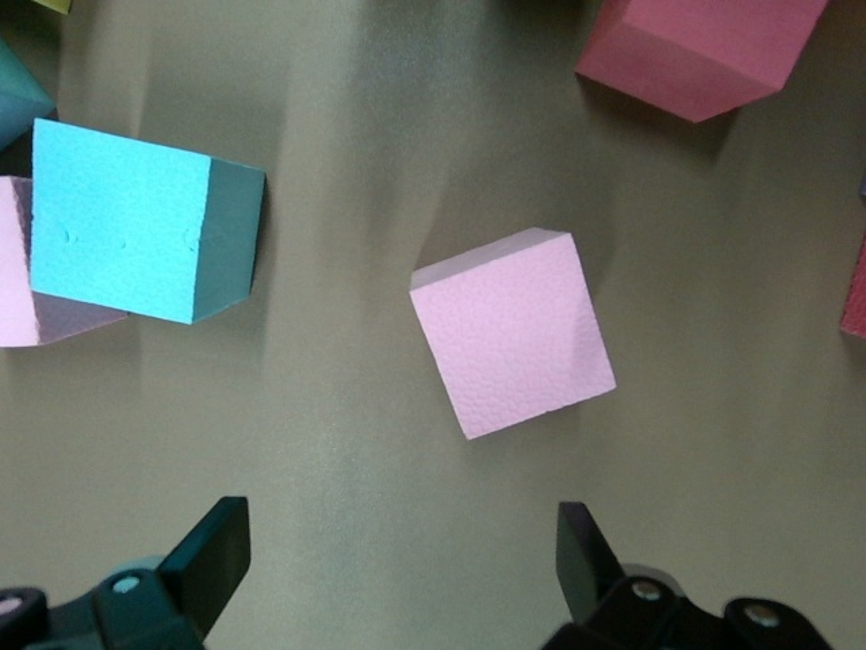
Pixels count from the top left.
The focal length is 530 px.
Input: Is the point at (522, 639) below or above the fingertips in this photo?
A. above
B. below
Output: B.
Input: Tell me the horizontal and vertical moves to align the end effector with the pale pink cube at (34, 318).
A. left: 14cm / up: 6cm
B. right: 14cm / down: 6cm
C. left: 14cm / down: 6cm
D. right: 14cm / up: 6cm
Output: A.
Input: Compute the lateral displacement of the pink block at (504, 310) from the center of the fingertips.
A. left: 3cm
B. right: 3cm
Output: B.
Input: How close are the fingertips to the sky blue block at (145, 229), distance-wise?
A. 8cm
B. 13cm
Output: B.
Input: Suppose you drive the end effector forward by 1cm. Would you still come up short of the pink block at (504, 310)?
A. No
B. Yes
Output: B.
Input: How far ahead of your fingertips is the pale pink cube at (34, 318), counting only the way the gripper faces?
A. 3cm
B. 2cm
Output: A.
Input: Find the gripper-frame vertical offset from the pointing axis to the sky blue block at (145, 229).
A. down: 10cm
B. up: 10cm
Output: B.
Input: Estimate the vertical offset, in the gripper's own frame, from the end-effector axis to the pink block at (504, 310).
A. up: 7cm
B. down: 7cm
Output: A.
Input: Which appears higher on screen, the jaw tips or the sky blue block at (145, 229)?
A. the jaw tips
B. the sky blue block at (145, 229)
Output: B.
